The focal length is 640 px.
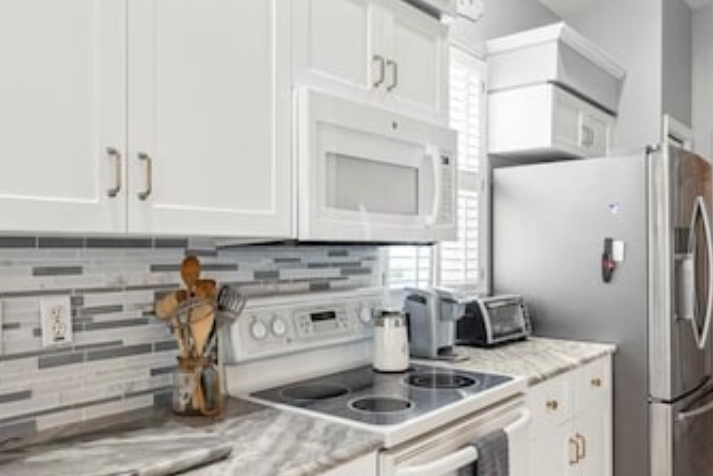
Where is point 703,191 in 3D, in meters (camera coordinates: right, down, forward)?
(1.63, -0.22, 3.05)

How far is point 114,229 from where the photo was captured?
124cm

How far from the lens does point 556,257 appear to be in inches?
114

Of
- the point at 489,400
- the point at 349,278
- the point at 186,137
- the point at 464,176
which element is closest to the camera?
the point at 186,137

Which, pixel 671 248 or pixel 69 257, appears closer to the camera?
pixel 69 257

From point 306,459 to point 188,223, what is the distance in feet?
1.79

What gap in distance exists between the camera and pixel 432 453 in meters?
1.54

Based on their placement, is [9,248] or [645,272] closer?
[9,248]

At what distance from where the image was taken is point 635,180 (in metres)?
2.66

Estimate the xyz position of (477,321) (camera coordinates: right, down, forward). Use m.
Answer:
(0.49, 0.34, 2.64)

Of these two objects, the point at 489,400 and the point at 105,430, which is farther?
the point at 489,400

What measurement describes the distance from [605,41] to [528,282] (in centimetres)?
177

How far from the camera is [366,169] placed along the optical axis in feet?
6.04

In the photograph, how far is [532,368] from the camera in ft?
7.32

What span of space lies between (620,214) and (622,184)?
0.12m

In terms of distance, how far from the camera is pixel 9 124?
1093 millimetres

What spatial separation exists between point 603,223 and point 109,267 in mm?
2036

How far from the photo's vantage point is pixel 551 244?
292 centimetres

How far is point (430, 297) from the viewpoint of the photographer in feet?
7.75

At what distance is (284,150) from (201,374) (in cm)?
59

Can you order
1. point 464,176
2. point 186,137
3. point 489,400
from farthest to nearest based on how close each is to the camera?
1. point 464,176
2. point 489,400
3. point 186,137

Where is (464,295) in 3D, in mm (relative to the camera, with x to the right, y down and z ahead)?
(443, 238, 2653)

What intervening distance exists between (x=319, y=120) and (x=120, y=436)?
34.7 inches
